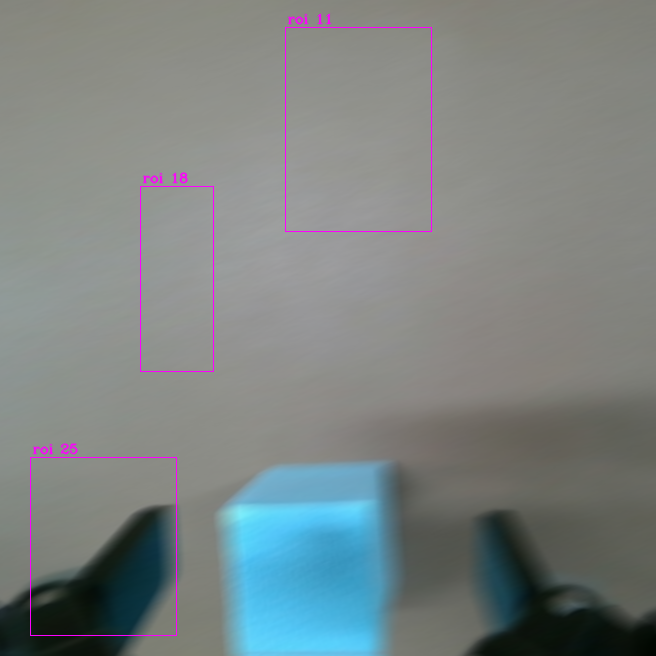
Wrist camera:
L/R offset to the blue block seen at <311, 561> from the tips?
left: 0.9cm
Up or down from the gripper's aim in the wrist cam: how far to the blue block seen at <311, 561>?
down: 3.0cm
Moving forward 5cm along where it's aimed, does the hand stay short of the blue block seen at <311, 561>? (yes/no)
no
